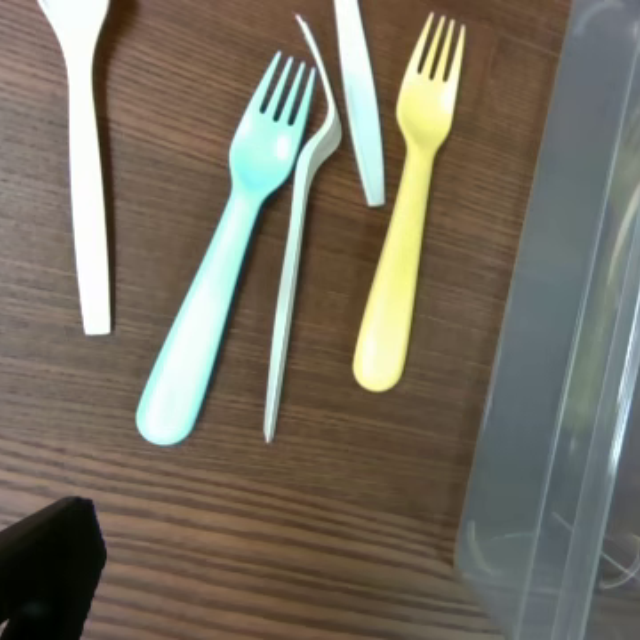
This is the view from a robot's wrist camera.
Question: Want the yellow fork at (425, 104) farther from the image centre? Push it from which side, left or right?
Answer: left

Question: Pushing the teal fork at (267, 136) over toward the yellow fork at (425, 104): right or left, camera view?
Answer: right

